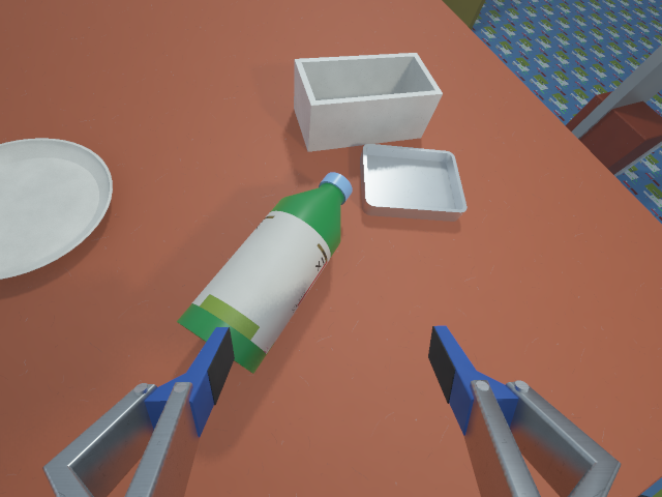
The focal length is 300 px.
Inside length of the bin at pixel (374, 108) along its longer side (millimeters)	136
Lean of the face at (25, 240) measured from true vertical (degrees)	90
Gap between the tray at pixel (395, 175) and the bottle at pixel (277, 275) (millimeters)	21
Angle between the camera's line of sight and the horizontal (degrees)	62
